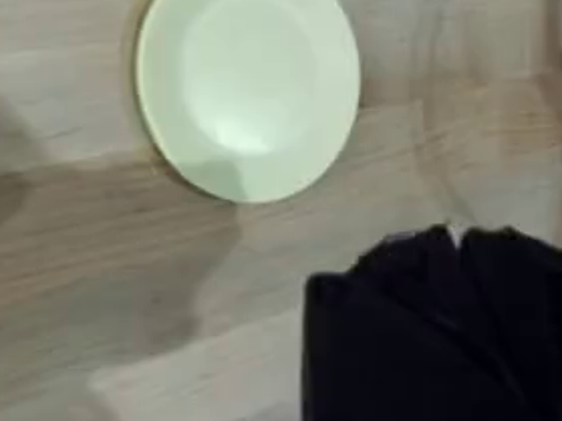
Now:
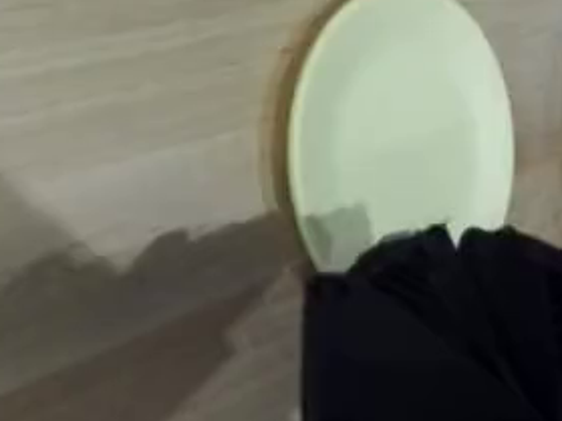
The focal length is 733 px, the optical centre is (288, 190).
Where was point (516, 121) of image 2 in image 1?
[375, 66]
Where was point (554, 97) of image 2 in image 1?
[420, 50]
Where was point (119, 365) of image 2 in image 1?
out of view
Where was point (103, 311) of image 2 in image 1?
out of view
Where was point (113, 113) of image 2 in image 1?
out of view
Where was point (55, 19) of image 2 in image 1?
out of view
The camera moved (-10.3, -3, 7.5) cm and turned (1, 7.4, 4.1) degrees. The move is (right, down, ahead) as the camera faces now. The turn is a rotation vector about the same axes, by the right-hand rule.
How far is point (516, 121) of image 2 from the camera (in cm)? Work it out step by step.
Same point in image 1: (375, 66)
Lens distortion: small
Without the rotation = (375, 66) rotated by (-1, -7.4, -4.1) degrees = (271, 77)
Disparity in x = 271 - 516 = -245 px
Pixels from centre = 271 - 288 = -17 px
Depth = (focal length · move right - pixels from centre · move ahead) / disparity = (733 · (-10.3) - (-17) · 7.5) / (-245) = (-7549.9 - (-127.5)) / (-245) = -7422.4 / (-245) = 30.3 cm
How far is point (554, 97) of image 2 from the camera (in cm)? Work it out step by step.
Same point in image 1: (420, 50)
Lens distortion: small
Without the rotation = (420, 50) rotated by (-1, -7.4, -4.1) degrees = (314, 59)
Disparity in x = 314 - 554 = -240 px
Pixels from centre = 314 - 288 = 26 px
Depth = (focal length · move right - pixels from centre · move ahead) / disparity = (733 · (-10.3) - 26 · 7.5) / (-240) = (-7549.9 - 195) / (-240) = -7744.9 / (-240) = 32.3 cm
